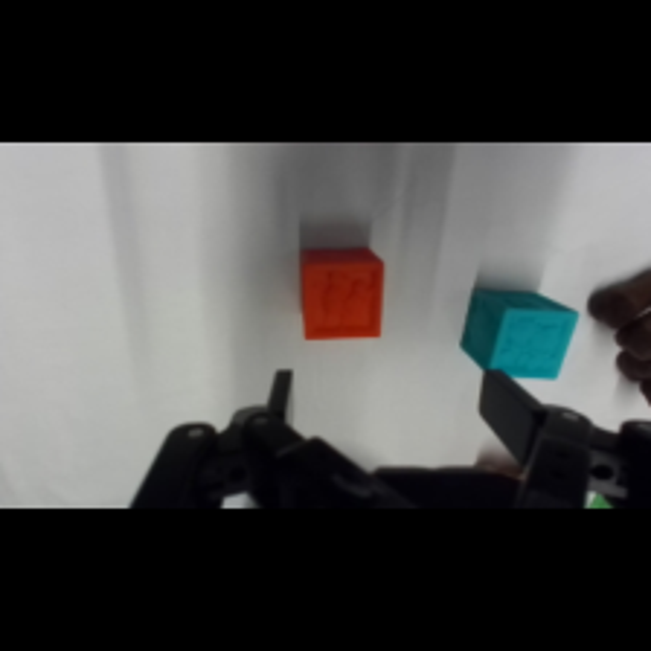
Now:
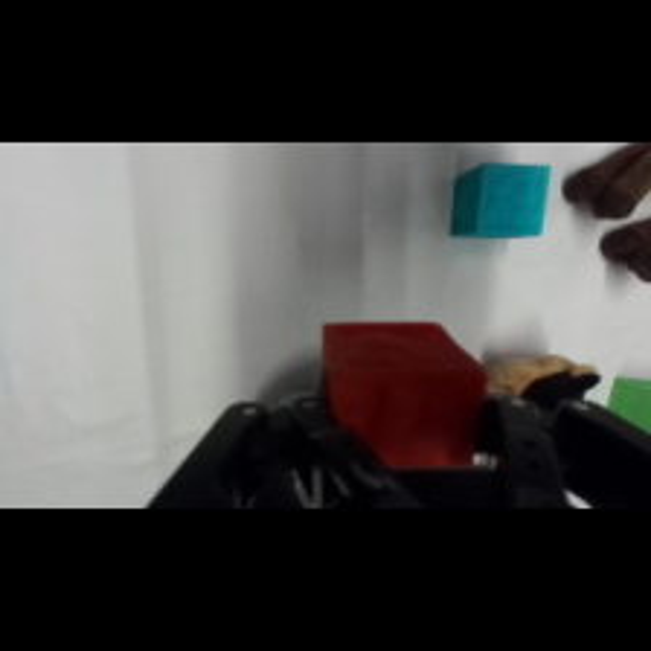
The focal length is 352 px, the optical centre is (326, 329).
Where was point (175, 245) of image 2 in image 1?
[165, 351]
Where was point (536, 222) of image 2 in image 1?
[553, 365]
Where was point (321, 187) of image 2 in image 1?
hidden
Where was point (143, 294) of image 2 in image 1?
[133, 396]
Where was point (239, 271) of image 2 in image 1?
[234, 377]
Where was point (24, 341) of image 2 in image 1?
[13, 436]
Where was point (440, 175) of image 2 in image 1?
[456, 287]
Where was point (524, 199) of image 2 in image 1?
[544, 343]
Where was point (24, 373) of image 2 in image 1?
[16, 463]
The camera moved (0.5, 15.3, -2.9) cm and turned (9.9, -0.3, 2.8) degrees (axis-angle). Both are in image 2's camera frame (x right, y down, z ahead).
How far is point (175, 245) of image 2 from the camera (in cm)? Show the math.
Match in image 1: (165, 351)
Lens distortion: small
Without the rotation = (165, 351) rotated by (-9.9, 0.3, -2.8) degrees = (166, 421)
Shift in y = 421 − 245 = 176 px
Pixels from centre = 421 − 329 = 92 px
Depth = (focal length × move down − pixels from centre × move ahead) ÷ shift = (352 × 15.3 − 92 × (-2.9)) ÷ 176 = (5385.6 − (-266.8)) ÷ 176 = 5652.4 ÷ 176 = 32.1 cm
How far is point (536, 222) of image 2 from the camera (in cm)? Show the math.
Match in image 1: (553, 365)
Lens distortion: small
Without the rotation = (553, 365) rotated by (-9.9, 0.3, -2.8) degrees = (566, 417)
Shift in y = 417 − 222 = 195 px
Pixels from centre = 417 − 329 = 88 px
Depth = (focal length × move down − pixels from centre × move ahead) ÷ shift = (352 × 15.3 − 88 × (-2.9)) ÷ 195 = (5385.6 − (-255.2)) ÷ 195 = 5640.8 ÷ 195 = 28.9 cm
